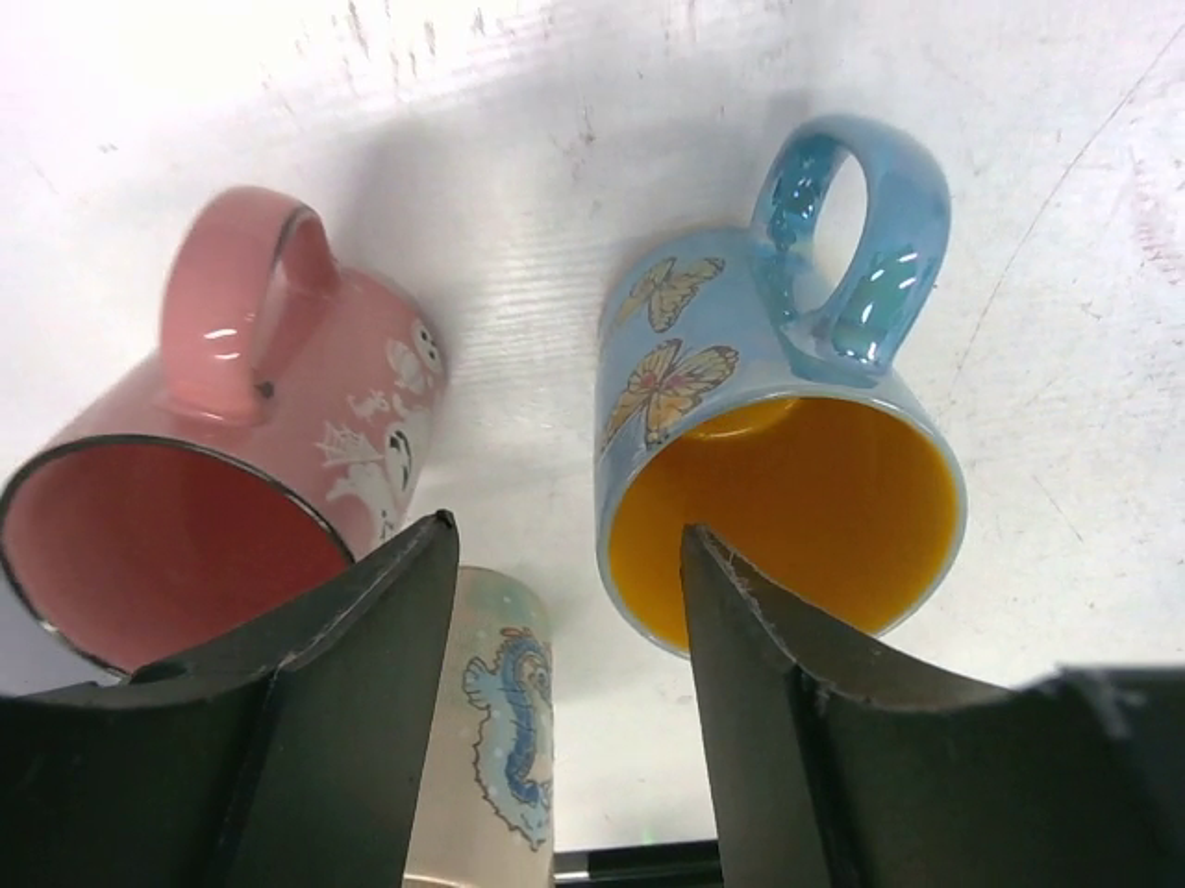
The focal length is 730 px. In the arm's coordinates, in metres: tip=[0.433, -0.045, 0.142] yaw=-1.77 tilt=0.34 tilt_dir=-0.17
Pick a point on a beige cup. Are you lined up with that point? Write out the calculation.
Beige cup: pixel (491, 722)
Spot straight below the gripper: (584, 312)
Error right in the image ≈ -0.032 m
Error up in the image ≈ -0.125 m
Image right, in the arm's axes = (cos(yaw), sin(yaw)) = (cos(-1.77), sin(-1.77)) = (-0.198, -0.980)
Image up, in the arm's axes = (-sin(yaw), cos(yaw)) = (0.980, -0.198)
Move = error right · image right + error up · image up = -0.032 · (-0.198, -0.980) + (-0.125) · (0.980, -0.198) = (-0.116, 0.056) m
Goal = tip + move = (0.433, -0.045) + (-0.116, 0.056) = (0.317, 0.011) m
Length of the move = √((-0.116)² + 0.056²) = 0.129 m
Lined up (within 0.02 m)? 0.129 ≥ 0.02, so no
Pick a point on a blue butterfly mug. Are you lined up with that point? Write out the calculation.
Blue butterfly mug: pixel (780, 498)
Spot straight below the gripper: (584, 312)
Error right in the image ≈ 0.065 m
Error up in the image ≈ -0.044 m
Image right, in the arm's axes = (cos(yaw), sin(yaw)) = (cos(-1.77), sin(-1.77)) = (-0.198, -0.980)
Image up, in the arm's axes = (-sin(yaw), cos(yaw)) = (0.980, -0.198)
Move = error right · image right + error up · image up = 0.065 · (-0.198, -0.980) + (-0.044) · (0.980, -0.198) = (-0.056, -0.055) m
Goal = tip + move = (0.433, -0.045) + (-0.056, -0.055) = (0.377, -0.100) m
Length of the move = √((-0.056)² + (-0.055)²) = 0.078 m
Lined up (within 0.02 m)? 0.078 ≥ 0.02, so no
